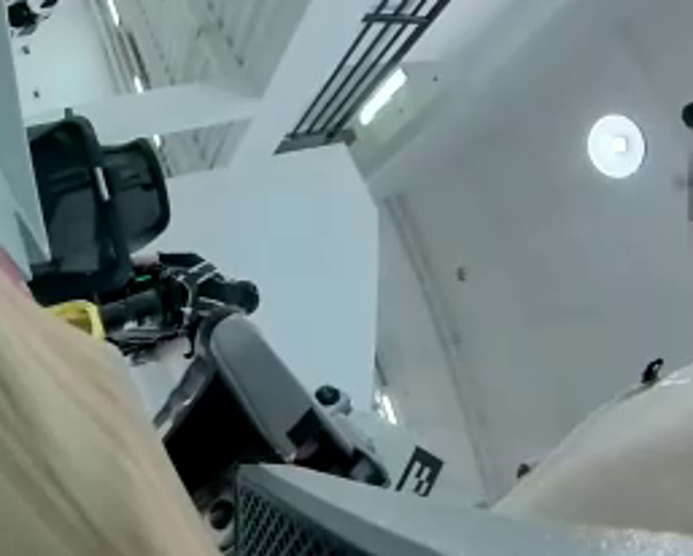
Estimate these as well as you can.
Is the spot at pixel (303, 317) in front of the spot at pixel (554, 249), as seen from the camera? yes
Is the spot at pixel (475, 17) in front of the spot at pixel (546, 109), as seen from the camera? yes
Is the spot at pixel (362, 44) in front of the spot at pixel (297, 12), as seen from the camera? no
Looking at this photo, what's the depth of the spot at pixel (400, 203) (meters)? Number only. 6.71
For the log: distance between the spot at pixel (546, 109) and the spot at pixel (554, 249) (meters)? Number only. 1.53
